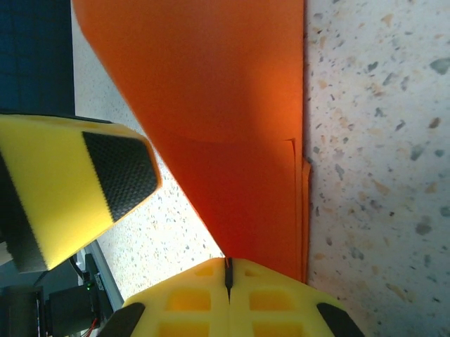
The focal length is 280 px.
| planar gripper move to the paper at [211, 105] (centimetres) | 0.6 to the left; 5.0 up |
